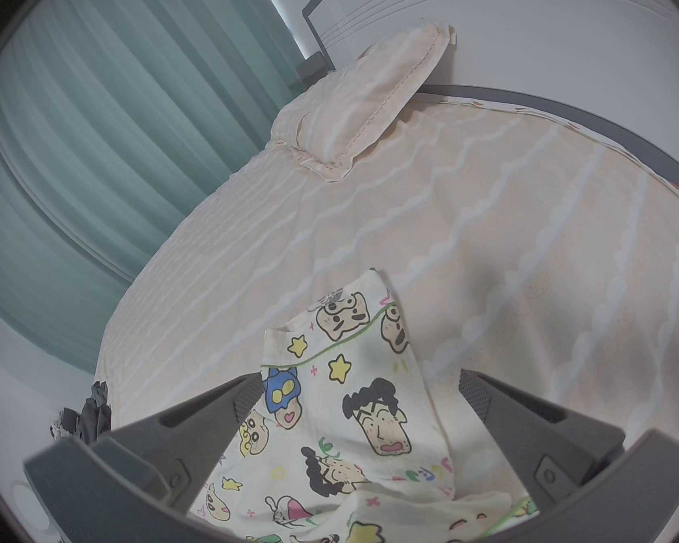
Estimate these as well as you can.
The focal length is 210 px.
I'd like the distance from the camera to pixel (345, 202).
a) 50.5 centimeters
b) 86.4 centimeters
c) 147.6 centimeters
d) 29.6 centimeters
d
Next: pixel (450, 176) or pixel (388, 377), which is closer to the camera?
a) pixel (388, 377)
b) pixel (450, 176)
a
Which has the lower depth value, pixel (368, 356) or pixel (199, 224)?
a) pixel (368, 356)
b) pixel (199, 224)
a
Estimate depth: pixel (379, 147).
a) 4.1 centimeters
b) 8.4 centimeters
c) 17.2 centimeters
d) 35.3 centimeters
d
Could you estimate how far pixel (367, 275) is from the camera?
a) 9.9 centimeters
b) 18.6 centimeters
b
